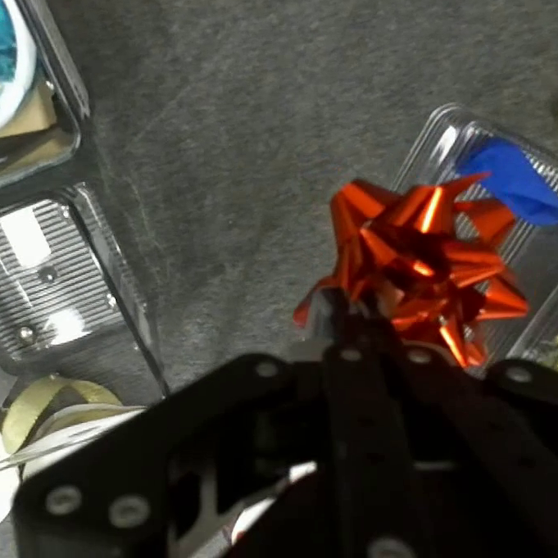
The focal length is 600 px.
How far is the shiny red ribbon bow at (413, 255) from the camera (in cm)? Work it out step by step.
Real size ~ 4.9 cm
Opposite edges: (334, 235), (510, 280)
Size in the image = sqrt((510 - 334)**2 + (280 - 235)**2) = 182 px
Distance from the camera = focal length * real size / size in the image = 600 * 4.9 / 182 = 16.2 cm
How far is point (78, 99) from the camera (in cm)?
24.2
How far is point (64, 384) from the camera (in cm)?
31.0
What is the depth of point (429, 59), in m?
0.277
